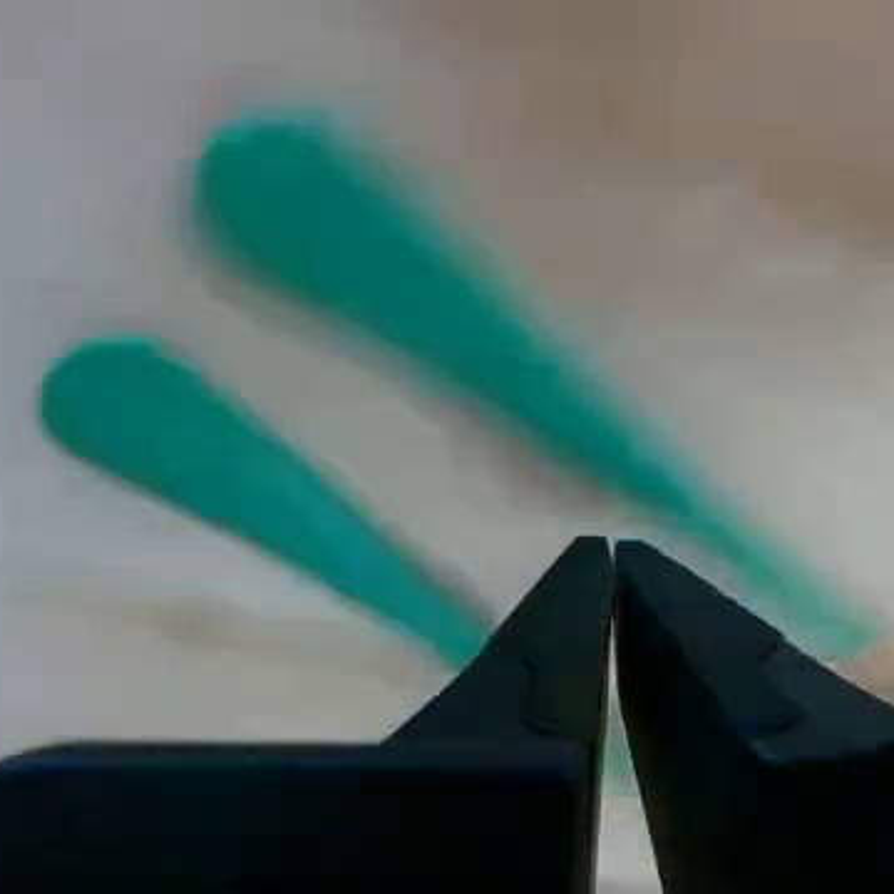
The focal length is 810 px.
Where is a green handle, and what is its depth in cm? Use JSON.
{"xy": [137, 413], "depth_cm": 10.7}
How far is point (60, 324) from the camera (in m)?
0.10
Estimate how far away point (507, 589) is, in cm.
12.4
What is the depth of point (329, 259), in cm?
9.9
